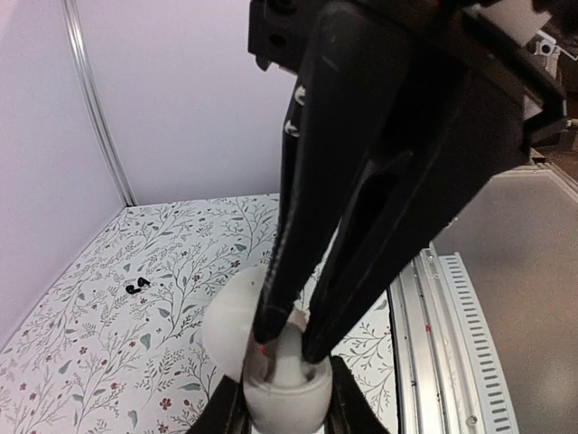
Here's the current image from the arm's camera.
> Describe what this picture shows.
A black robot gripper reaches over a white surface printed with leaves and flowers, with pale panels behind it and a small dark item lying off to the left.
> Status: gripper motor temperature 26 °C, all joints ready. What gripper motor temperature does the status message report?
The gripper motor temperature is reported as 26 °C.
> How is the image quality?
Fairly well lit, but grainy and slightly soft.
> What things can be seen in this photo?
A black gripper with a white rounded part at its tip, a white surface with a leafy floral pattern, a small black item, pale wall panels and a grey panel on the right.
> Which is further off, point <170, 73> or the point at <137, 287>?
point <170, 73>
